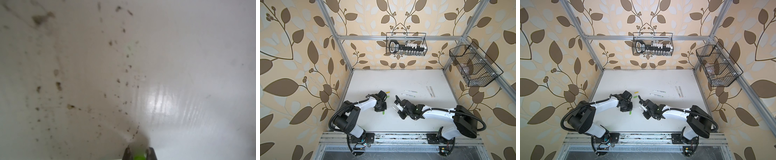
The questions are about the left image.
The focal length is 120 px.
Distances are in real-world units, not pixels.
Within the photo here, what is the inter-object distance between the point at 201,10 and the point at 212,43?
0.020 metres

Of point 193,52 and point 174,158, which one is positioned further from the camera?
point 174,158

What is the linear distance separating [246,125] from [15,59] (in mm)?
179

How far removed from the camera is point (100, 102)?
3.05 inches

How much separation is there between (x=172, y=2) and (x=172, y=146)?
10.1 centimetres

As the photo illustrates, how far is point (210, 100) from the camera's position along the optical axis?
8.4 centimetres

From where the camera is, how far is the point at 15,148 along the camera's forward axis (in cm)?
8.2

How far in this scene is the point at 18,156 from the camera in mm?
84

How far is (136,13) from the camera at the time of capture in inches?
2.49

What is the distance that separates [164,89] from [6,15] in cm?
8.8

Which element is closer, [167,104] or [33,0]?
[33,0]

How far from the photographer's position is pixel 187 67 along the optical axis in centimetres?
7.4

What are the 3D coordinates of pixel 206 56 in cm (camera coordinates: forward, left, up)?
(7.3, -5.2, 1.4)

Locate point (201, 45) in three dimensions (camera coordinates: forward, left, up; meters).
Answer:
(0.070, -0.046, 0.020)

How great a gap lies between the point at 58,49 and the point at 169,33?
2.40 inches

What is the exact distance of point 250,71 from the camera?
79 millimetres

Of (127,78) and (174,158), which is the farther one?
(174,158)

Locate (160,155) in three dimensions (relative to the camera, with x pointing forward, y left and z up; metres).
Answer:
(0.099, -0.030, -0.064)

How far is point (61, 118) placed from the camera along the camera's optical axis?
7.8 centimetres

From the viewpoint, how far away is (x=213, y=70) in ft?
0.250

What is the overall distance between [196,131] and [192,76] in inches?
1.97
